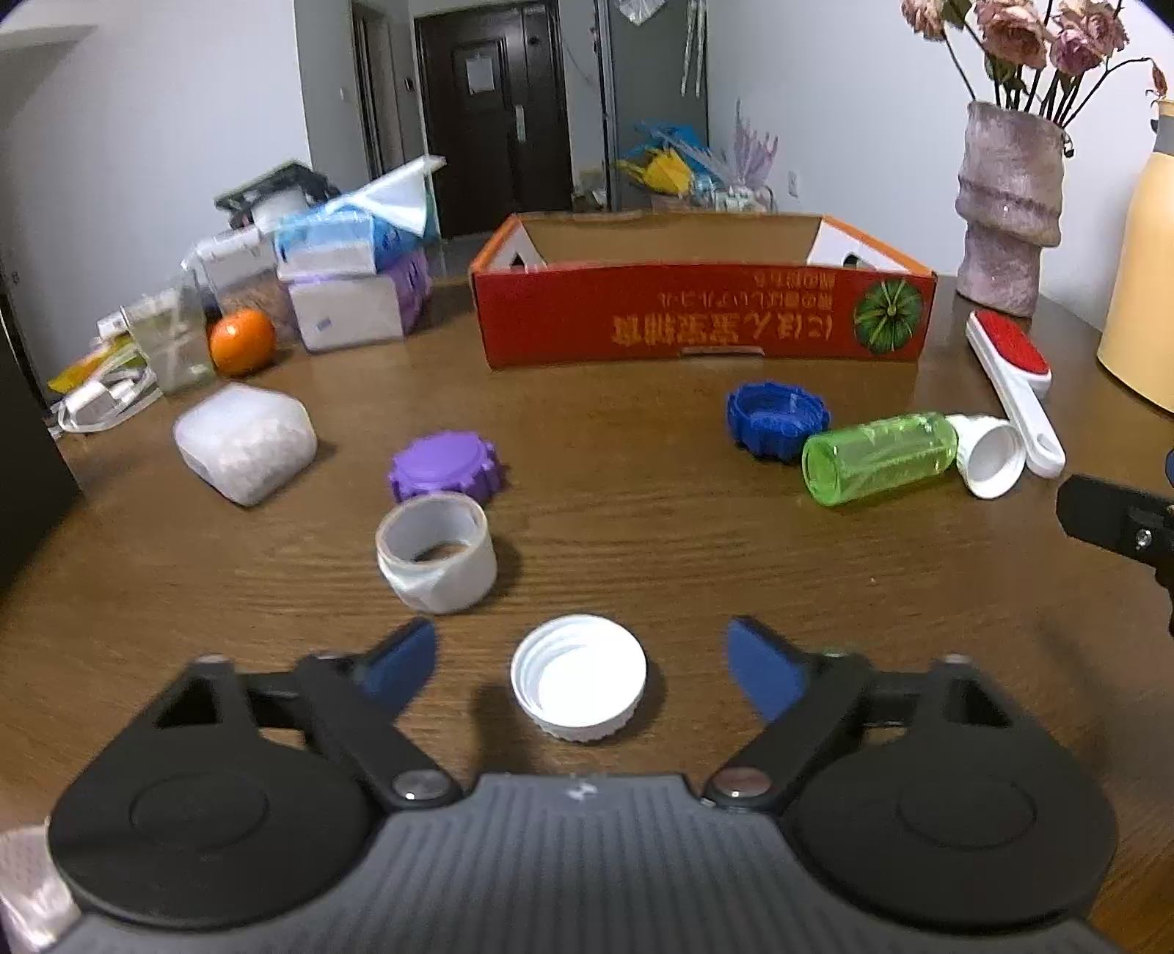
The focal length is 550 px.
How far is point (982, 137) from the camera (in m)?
0.377
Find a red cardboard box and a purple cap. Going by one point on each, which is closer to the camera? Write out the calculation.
Red cardboard box: pixel (646, 282), depth ≈ 32.8 cm
Purple cap: pixel (458, 461), depth ≈ 25.2 cm
Depths: 25.2 < 32.8
Closer to the camera: purple cap
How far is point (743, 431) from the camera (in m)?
0.265
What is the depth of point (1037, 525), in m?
0.210
